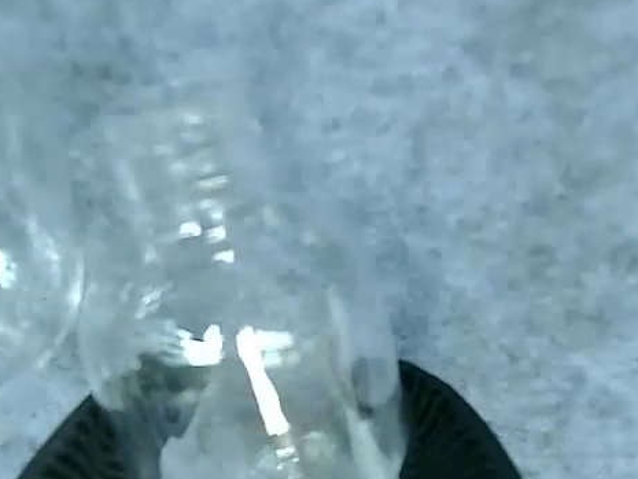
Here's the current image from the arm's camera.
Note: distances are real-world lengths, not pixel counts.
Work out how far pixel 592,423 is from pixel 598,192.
0.058 m.
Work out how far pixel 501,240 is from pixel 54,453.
0.082 m.
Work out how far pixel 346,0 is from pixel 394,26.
0.008 m.
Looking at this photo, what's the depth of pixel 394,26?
0.095 m.
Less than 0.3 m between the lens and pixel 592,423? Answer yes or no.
Yes.
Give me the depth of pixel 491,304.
0.122 m.
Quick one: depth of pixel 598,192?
0.105 m.
